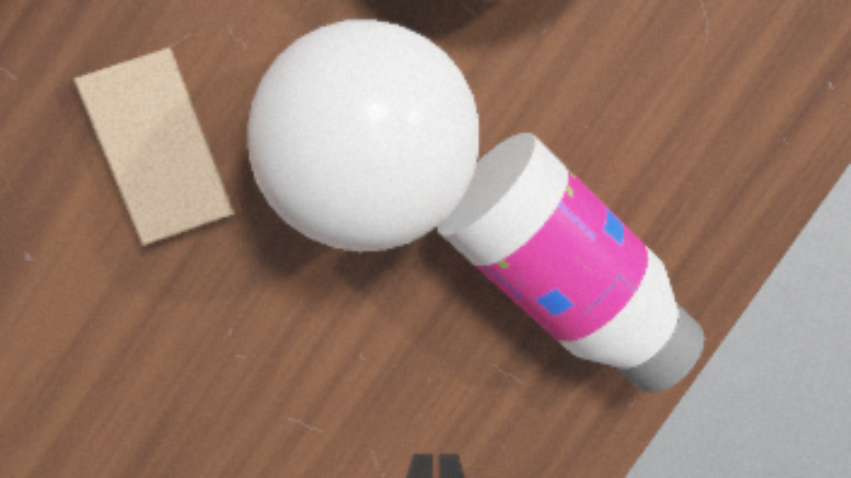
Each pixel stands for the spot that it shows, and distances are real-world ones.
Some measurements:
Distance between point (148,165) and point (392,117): 9 centimetres
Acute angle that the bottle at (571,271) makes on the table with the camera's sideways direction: 44 deg
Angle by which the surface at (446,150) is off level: 35 deg
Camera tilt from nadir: 19 deg
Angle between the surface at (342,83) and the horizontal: 38 deg
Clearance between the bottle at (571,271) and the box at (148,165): 6 centimetres
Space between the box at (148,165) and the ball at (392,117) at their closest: 2 centimetres
